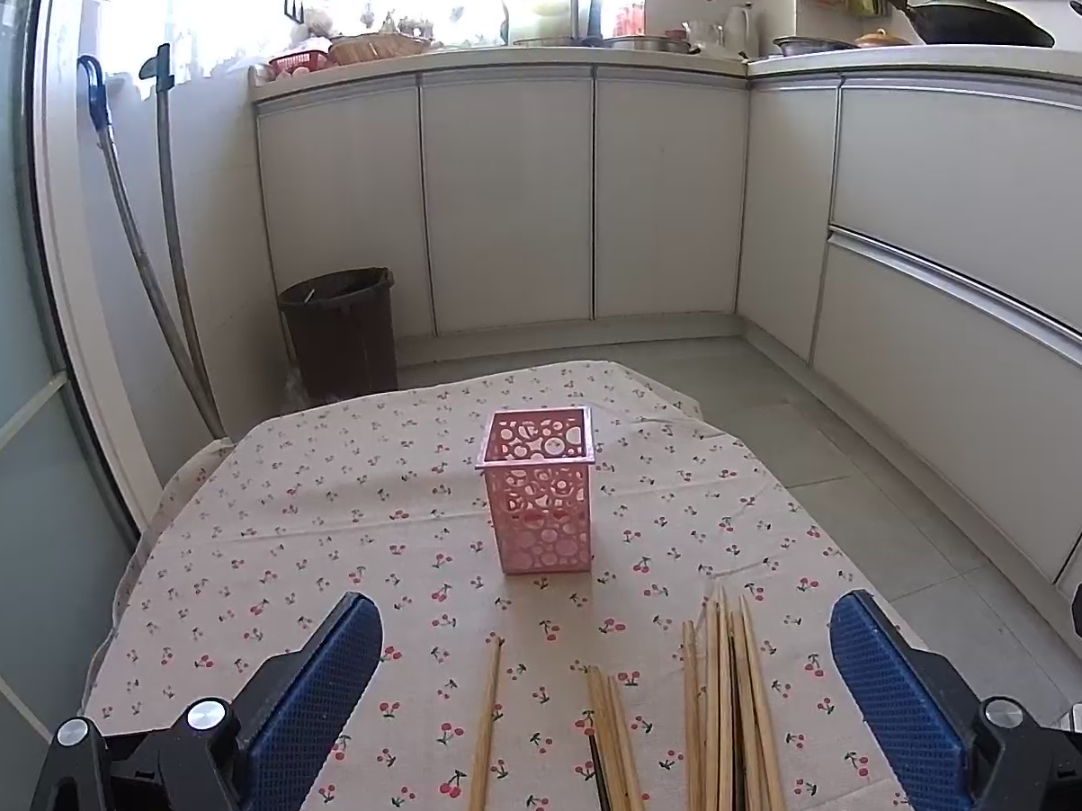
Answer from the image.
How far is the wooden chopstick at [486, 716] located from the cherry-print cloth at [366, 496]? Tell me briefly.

The distance is about 0.261 m.

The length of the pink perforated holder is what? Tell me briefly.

Around 0.121 m long.

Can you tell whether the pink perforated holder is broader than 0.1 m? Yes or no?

no

